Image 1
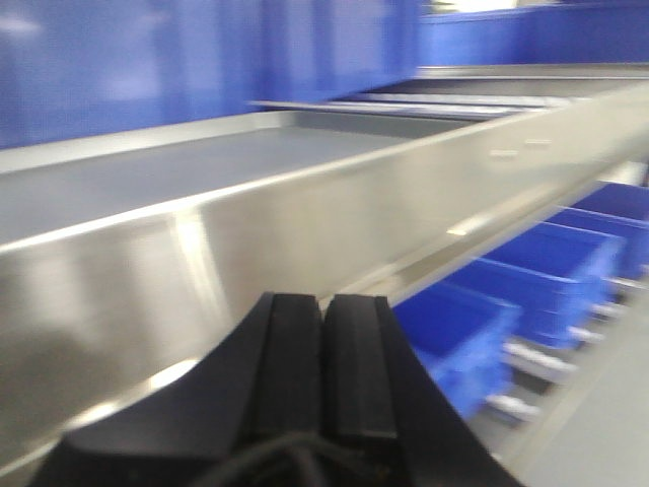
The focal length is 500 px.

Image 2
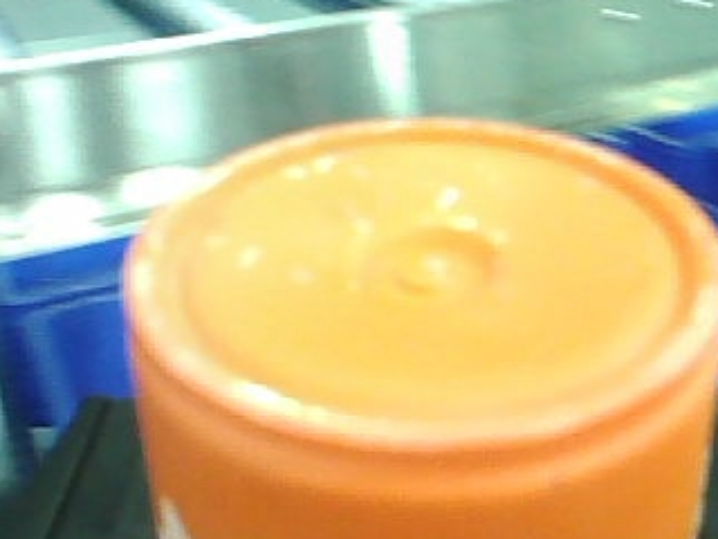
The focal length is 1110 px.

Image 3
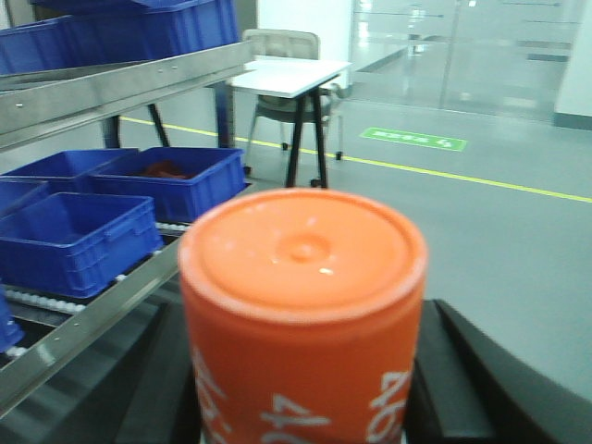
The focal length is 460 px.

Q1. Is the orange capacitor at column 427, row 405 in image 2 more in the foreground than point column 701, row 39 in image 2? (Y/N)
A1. Y.

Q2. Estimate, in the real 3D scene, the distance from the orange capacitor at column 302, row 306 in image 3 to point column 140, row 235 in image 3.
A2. Approx. 1364 mm.

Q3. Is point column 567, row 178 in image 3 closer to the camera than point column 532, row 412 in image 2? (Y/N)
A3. N.

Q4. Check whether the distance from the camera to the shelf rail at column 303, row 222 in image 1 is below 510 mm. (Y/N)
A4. Y.

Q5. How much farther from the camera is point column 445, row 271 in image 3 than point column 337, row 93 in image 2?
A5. 1277 mm.

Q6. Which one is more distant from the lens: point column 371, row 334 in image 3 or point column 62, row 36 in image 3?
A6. Point column 62, row 36 in image 3.

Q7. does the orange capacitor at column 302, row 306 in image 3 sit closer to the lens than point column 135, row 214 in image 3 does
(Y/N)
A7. Y.

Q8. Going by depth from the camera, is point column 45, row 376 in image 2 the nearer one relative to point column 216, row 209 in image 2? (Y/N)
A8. N.

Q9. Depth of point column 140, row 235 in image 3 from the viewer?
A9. Approx. 1355 mm.

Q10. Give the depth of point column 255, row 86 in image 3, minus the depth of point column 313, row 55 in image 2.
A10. 1153 mm.

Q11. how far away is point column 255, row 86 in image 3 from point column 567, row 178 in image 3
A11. Approx. 2062 mm.

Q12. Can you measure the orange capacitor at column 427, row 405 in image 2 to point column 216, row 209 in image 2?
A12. Approx. 30 mm.

